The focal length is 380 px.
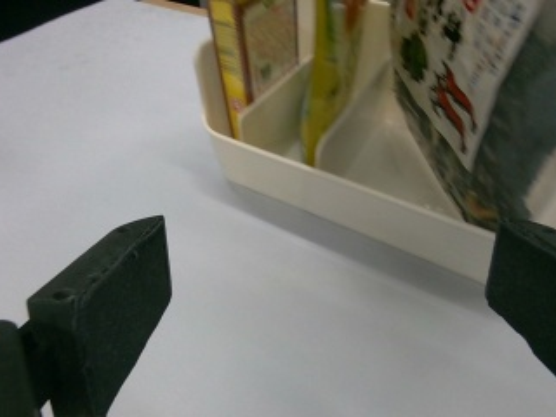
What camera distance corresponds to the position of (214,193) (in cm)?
27.4

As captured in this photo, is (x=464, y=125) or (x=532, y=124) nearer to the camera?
(x=532, y=124)

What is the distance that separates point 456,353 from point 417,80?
0.15 metres

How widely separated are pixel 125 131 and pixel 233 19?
16.7cm

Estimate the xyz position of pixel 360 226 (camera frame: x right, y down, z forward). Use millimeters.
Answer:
(50, 11, 227)

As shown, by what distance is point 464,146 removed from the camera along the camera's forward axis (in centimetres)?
18.0

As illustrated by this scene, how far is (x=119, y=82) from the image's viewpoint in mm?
390

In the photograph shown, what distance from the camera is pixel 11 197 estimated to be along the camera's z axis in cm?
28.2

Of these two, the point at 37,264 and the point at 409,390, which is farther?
the point at 37,264

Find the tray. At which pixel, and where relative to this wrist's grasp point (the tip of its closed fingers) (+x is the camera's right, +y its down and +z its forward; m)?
(346, 207), offset (0.026, -0.007, 0.107)

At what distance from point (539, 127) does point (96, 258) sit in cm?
15.1

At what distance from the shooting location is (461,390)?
0.18 m

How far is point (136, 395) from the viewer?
184mm

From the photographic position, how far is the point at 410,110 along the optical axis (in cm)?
22.9

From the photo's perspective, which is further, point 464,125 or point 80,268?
point 464,125

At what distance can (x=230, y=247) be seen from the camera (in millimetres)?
242

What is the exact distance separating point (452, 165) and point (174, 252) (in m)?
0.17

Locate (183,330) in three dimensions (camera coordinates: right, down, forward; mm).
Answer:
(-50, 66, 205)
